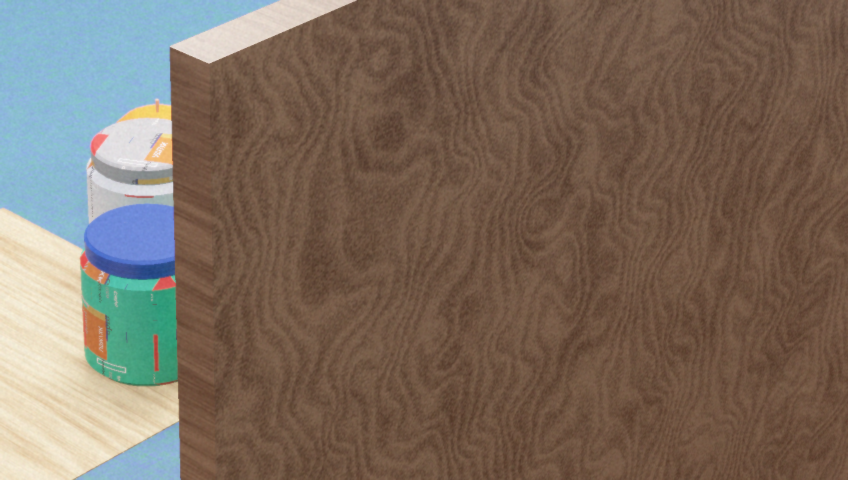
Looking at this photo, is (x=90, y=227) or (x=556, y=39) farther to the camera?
(x=90, y=227)

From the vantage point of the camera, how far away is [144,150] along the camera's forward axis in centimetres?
168.6

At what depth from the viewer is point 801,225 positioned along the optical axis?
4.010 ft

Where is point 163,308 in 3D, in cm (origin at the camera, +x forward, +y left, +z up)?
(157.7, 17.5, -4.6)

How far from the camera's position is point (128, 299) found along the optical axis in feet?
5.154

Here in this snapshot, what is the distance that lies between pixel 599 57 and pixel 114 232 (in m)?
0.650

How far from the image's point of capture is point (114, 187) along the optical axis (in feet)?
5.491

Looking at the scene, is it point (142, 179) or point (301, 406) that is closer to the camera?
point (301, 406)

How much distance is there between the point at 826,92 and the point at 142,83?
948 mm

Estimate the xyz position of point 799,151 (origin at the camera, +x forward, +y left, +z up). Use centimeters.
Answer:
(119.1, -19.1, 4.5)

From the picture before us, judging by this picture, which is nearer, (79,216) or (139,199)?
(139,199)

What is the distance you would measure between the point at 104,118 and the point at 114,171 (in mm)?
304

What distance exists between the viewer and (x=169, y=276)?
157.3cm

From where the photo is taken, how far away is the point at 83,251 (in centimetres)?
160.6

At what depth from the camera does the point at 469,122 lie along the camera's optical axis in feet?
3.137

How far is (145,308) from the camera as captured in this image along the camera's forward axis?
5.163 ft

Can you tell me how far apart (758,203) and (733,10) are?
0.415 ft
